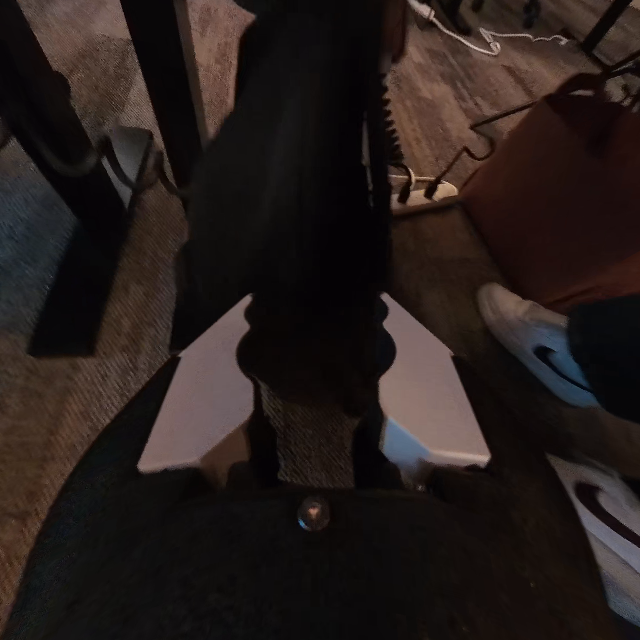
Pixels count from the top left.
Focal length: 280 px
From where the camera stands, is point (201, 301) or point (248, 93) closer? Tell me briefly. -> Point (248, 93) is the nearer one.
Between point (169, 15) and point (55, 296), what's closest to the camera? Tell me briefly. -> Point (169, 15), by the look of it.
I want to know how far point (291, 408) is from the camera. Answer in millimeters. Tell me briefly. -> It's about 462 mm away.
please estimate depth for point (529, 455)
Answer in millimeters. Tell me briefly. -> About 63 mm from the camera.
